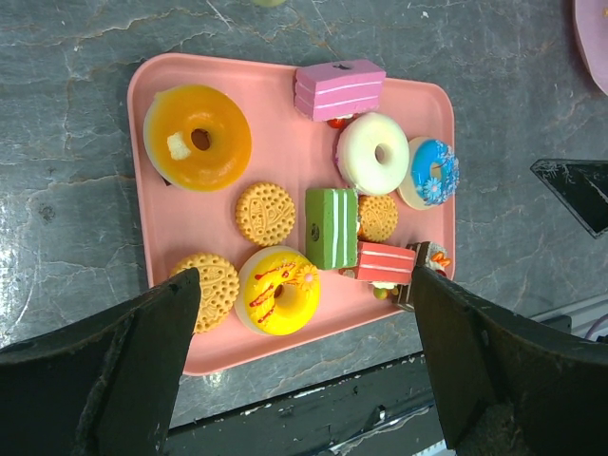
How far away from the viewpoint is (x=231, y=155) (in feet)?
0.788

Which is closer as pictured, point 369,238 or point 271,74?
point 271,74

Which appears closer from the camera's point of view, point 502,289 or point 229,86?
point 229,86

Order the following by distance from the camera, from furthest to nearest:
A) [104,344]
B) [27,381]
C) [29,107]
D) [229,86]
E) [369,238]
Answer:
1. [369,238]
2. [229,86]
3. [29,107]
4. [104,344]
5. [27,381]

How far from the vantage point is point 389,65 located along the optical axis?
0.348 meters

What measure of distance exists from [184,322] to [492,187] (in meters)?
0.422

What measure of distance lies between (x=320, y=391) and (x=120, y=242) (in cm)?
21.5

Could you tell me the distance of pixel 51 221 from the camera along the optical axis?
0.720ft

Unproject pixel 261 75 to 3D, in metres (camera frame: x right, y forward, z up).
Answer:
(-0.036, 0.276, 0.114)

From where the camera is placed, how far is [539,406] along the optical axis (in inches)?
2.24

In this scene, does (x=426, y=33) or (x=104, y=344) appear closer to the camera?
(x=104, y=344)

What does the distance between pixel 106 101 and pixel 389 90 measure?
0.236 meters

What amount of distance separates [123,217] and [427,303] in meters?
0.201

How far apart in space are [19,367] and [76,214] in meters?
0.187

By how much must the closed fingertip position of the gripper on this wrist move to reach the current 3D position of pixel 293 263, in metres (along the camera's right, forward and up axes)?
(-0.010, 0.123, -0.006)

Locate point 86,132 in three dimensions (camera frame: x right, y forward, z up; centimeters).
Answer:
(-13.6, 22.5, 5.9)

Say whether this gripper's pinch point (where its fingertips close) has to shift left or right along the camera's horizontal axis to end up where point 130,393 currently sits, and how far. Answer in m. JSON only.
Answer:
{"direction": "left", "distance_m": 0.047}

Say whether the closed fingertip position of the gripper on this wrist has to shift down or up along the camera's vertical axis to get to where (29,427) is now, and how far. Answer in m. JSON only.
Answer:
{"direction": "down", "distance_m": 0.017}

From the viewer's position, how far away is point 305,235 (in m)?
0.308

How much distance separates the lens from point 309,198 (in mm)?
303

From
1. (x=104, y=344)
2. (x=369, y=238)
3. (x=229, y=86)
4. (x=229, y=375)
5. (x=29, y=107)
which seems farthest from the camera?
(x=369, y=238)

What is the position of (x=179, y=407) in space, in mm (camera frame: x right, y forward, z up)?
(-96, 271, -131)

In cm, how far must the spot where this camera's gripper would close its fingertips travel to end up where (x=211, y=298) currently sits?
12.1

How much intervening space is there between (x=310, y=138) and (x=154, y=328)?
8.80 inches

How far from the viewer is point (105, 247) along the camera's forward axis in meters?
0.236

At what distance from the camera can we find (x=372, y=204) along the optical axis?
33.3 cm

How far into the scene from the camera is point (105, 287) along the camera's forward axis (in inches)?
9.37
